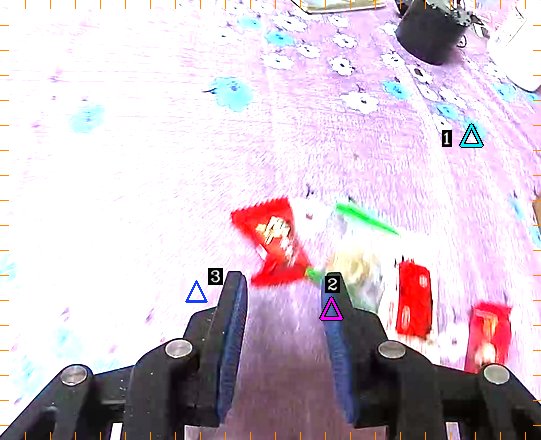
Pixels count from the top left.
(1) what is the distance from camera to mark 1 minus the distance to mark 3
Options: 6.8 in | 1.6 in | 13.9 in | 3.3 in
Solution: 3.3 in
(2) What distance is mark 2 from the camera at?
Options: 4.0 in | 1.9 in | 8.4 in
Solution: 4.0 in
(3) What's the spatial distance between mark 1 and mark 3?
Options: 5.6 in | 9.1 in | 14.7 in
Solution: 9.1 in
